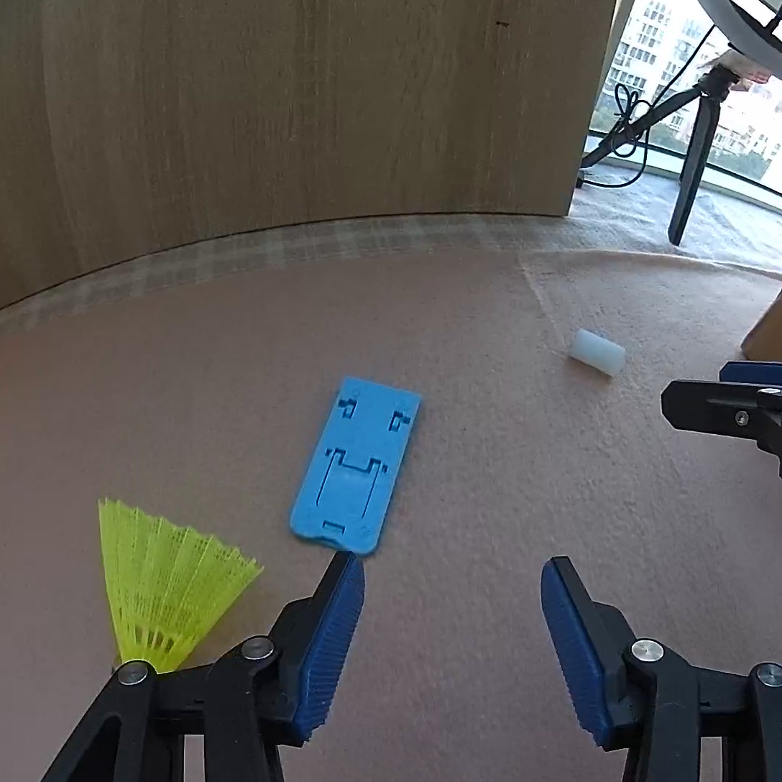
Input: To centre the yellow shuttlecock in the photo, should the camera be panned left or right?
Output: Left.
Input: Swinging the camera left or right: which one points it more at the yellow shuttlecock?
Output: Left.
